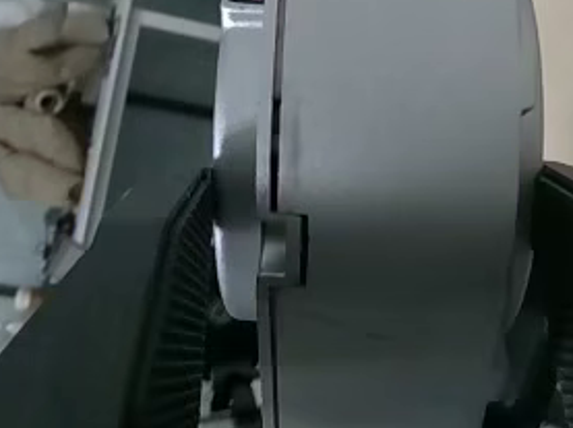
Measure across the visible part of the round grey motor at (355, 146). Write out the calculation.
Physical size ≈ 3.6 cm
Edges: (216, 146), (540, 146)
Size in pixels = 540 − 216 = 324 px
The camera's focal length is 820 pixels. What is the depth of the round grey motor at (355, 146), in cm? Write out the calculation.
Depth = focal length × physical size ÷ size in pixels = 820 × 3.6 ÷ 324 = 9.1 cm
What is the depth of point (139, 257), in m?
0.073
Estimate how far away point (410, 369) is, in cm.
9.3
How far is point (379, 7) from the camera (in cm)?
8.9
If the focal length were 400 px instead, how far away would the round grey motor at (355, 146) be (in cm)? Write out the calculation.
Depth = focal length × physical size ÷ size in pixels = 400 × 3.6 ÷ 324 = 4.4 cm
